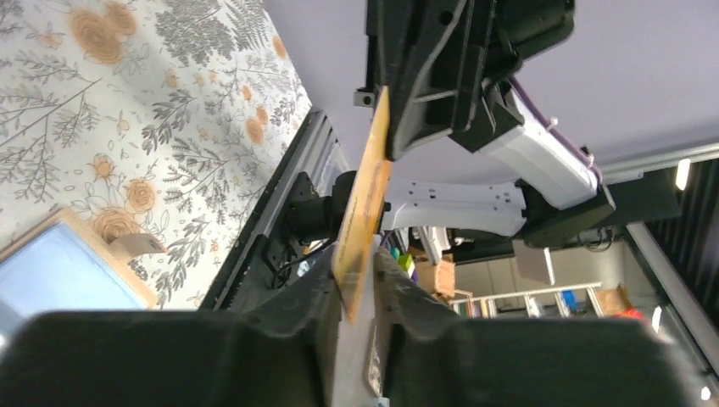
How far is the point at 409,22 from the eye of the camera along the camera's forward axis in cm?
18.6

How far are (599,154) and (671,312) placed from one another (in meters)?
4.152

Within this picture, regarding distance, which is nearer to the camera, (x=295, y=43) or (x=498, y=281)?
(x=295, y=43)

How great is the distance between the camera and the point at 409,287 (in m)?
0.097

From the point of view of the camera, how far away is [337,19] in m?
0.650

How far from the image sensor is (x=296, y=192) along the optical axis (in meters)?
0.569

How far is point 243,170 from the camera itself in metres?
0.472

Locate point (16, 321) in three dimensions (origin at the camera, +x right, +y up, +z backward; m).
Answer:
(-0.205, -0.068, -0.215)

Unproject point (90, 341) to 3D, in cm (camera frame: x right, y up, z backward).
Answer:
(-2.4, -1.2, -3.2)

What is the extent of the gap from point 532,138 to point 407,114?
241 mm

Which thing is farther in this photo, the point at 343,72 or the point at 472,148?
the point at 343,72

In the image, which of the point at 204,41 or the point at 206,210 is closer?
the point at 206,210

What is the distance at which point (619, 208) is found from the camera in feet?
2.871

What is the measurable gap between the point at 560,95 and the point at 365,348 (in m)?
0.615

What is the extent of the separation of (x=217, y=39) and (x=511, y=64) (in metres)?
0.376

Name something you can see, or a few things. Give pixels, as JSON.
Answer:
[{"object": "orange card", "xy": [367, 203]}]

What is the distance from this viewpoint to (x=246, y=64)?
0.531 metres

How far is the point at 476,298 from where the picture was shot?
181.43 inches
